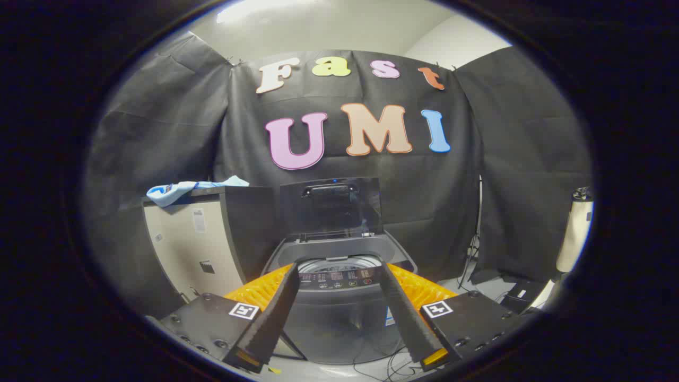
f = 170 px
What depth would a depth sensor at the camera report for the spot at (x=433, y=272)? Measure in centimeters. 92.4
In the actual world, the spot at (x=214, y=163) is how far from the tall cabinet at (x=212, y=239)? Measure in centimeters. 72.1
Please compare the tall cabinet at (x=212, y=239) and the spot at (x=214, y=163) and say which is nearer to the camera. tall cabinet at (x=212, y=239)
